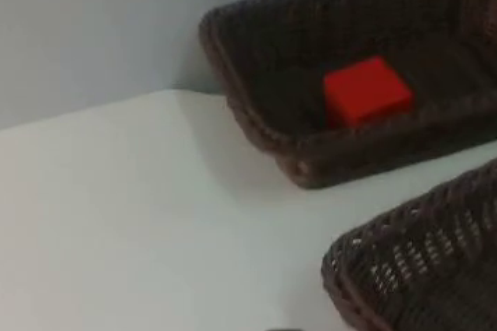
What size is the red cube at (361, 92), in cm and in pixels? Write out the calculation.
Actual span ≈ 6.0 cm
Edges: (325, 104), (402, 79)
Span in pixels = √((402 − 325)² + (104 − 79)²) = 81 px
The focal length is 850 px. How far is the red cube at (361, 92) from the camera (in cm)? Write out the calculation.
Distance = focal length × actual span ÷ span in pixels = 850 × 6.0 ÷ 81 = 63.0 cm
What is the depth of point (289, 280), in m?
0.573
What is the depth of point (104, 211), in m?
0.622
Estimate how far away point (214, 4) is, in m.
0.695
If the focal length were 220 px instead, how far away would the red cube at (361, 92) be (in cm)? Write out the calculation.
Distance = focal length × actual span ÷ span in pixels = 220 × 6.0 ÷ 81 = 16.3 cm
